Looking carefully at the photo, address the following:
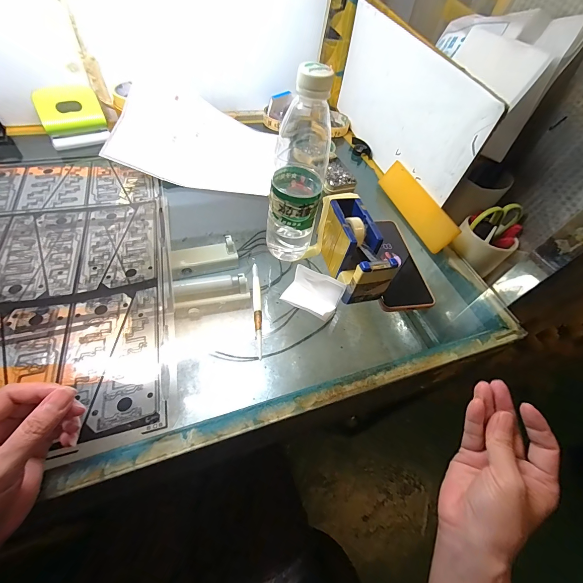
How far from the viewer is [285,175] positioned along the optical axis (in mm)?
368

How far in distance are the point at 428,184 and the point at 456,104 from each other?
115mm

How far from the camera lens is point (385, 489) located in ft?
3.142

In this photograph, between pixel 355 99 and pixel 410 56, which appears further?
pixel 355 99

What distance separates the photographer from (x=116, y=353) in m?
0.314

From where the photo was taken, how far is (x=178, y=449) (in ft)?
0.903

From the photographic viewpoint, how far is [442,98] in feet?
1.365

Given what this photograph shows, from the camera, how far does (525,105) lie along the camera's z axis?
0.396 meters

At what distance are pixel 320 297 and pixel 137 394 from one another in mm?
232

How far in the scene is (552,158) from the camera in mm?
413

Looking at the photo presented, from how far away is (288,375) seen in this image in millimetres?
492

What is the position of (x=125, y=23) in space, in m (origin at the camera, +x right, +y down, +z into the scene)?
(-0.299, -0.483, 0.501)

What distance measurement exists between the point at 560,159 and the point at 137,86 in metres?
0.678

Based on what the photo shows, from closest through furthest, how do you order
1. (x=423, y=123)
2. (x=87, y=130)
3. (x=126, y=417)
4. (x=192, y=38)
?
(x=126, y=417) < (x=423, y=123) < (x=87, y=130) < (x=192, y=38)

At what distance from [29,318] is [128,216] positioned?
7.37 inches

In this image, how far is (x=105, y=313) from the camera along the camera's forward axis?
0.338 meters

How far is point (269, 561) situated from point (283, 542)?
0.089ft

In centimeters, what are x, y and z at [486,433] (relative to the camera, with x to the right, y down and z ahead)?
(17.9, 13.0, 27.4)

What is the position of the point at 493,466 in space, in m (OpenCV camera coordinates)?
(0.171, 0.149, 0.254)

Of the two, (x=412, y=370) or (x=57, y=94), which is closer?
(x=412, y=370)

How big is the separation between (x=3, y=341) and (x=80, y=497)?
0.232 metres

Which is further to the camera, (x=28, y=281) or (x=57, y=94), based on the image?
(x=57, y=94)

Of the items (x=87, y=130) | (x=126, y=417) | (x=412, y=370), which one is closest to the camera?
(x=126, y=417)
